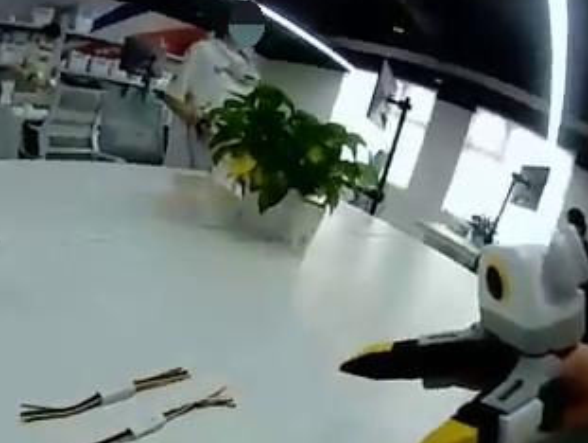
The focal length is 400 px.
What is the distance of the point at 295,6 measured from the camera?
17.835 feet

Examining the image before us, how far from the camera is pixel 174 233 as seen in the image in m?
0.718

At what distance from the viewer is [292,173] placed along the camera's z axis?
0.824m

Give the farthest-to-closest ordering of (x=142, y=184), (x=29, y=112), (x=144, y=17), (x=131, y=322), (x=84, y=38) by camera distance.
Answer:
(x=144, y=17) > (x=84, y=38) > (x=29, y=112) > (x=142, y=184) > (x=131, y=322)

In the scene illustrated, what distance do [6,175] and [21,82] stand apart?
3.685m

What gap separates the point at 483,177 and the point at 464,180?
0.298 metres

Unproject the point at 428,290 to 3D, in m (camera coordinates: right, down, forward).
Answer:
(0.370, 0.165, 1.038)

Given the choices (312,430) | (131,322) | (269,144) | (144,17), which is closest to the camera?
(312,430)

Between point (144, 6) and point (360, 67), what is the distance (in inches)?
135.99

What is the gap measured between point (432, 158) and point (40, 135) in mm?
5057

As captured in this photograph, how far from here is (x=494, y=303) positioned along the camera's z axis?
0.251 m

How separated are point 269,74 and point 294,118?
272.84 inches

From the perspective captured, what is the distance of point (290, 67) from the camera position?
7.040 m

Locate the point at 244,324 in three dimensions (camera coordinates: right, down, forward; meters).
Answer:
(-0.060, 0.127, 0.478)

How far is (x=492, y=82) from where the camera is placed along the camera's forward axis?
15.020ft

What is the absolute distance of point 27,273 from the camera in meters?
0.402

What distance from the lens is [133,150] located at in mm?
2608

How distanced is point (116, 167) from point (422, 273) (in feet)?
3.303

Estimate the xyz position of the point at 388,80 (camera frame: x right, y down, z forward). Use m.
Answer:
(0.585, -0.842, 2.221)

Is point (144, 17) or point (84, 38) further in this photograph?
point (144, 17)

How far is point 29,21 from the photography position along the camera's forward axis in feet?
13.732

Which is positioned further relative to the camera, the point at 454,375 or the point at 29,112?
the point at 29,112

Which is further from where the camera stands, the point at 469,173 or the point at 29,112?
the point at 469,173
